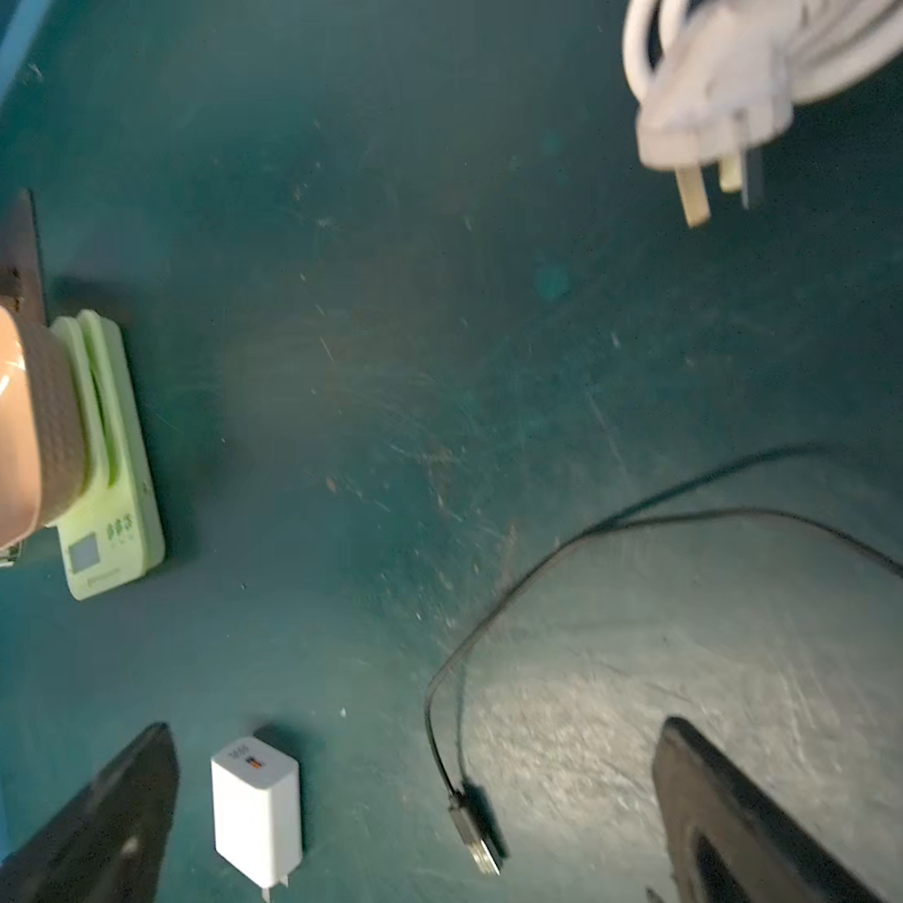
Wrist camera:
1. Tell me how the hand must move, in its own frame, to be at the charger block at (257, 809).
Left by 7.9 centimetres, down by 20.0 centimetres and forward by 11.9 centimetres
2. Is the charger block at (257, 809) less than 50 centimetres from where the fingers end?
Yes
